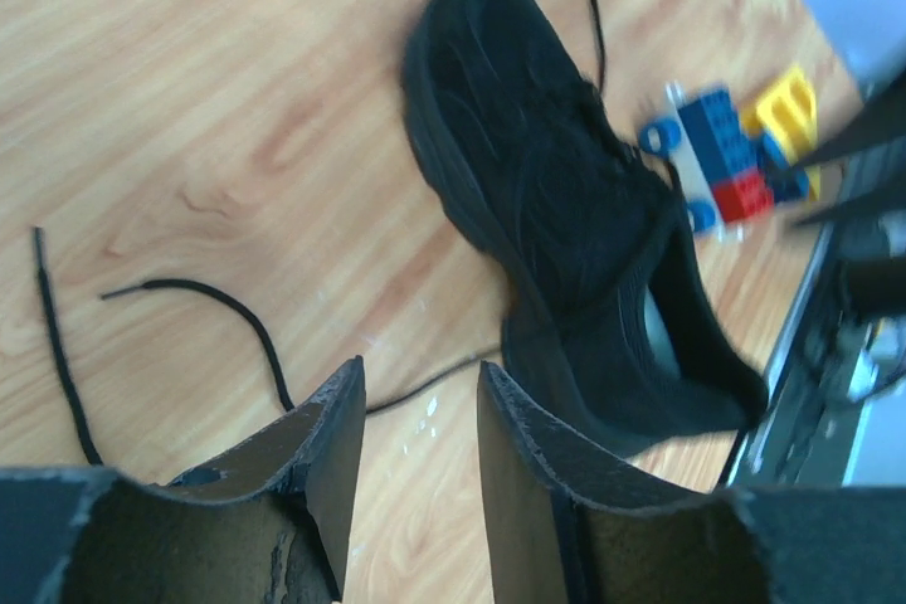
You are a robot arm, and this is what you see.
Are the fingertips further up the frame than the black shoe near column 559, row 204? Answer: No.
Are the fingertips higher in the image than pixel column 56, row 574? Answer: Yes.
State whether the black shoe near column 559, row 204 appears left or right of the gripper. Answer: Right, that's it.
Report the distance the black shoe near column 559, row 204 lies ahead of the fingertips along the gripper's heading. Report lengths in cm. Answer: Still 11.6 cm.
